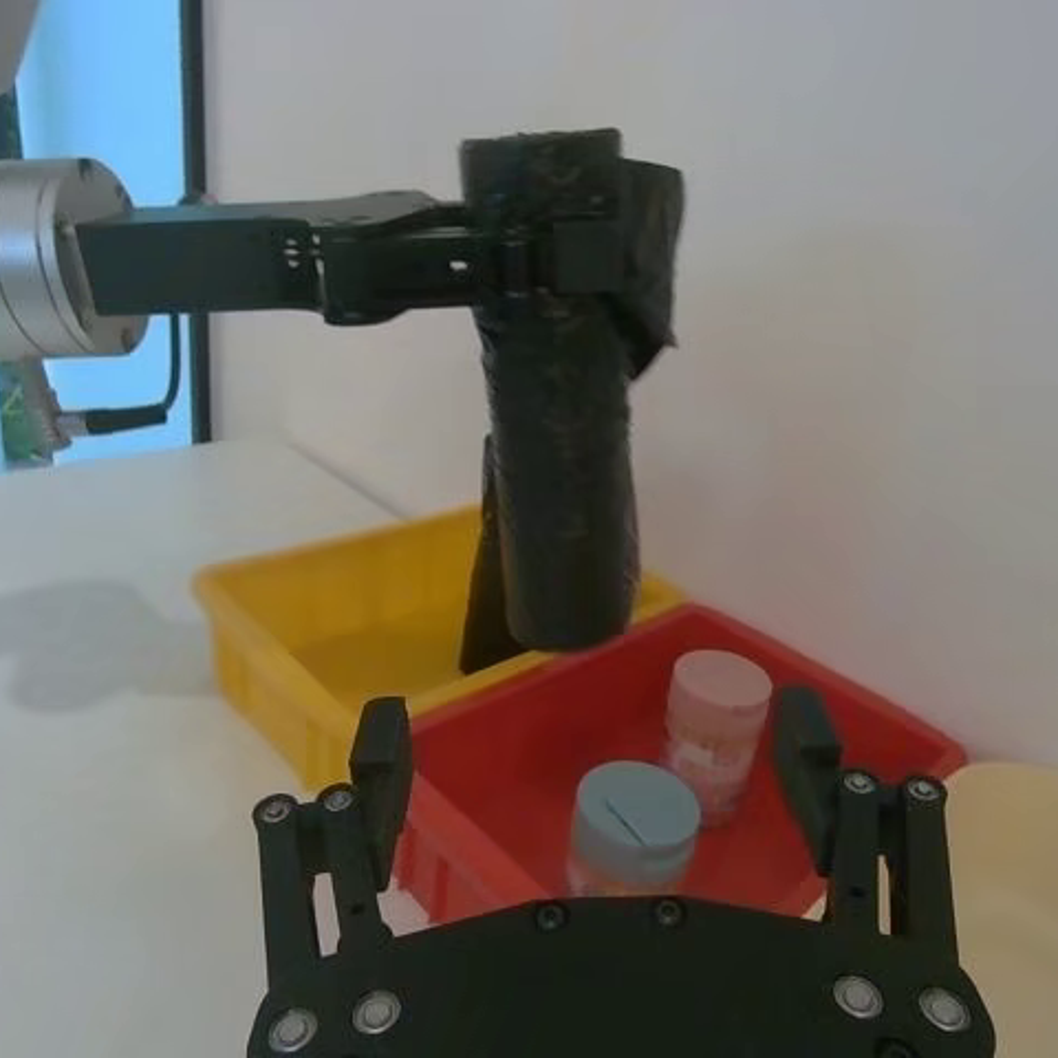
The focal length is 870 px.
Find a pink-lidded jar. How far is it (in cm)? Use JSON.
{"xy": [717, 699], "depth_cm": 41.8}
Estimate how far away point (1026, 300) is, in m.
0.382
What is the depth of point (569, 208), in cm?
22.7
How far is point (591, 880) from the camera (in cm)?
33.4
